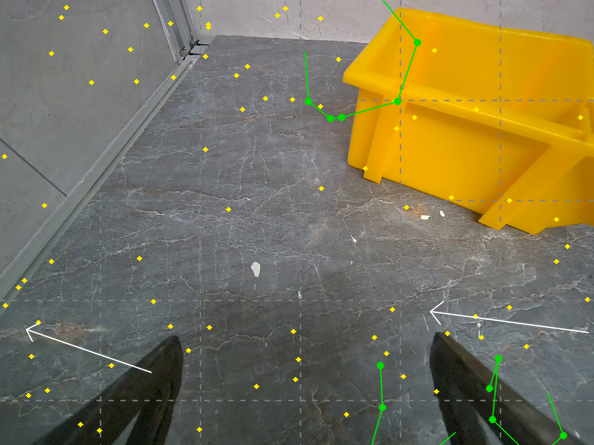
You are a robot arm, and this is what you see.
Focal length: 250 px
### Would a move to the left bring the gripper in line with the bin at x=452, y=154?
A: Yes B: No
B

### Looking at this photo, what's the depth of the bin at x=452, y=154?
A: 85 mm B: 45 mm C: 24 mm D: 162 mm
D

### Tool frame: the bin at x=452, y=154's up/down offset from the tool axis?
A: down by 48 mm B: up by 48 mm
B

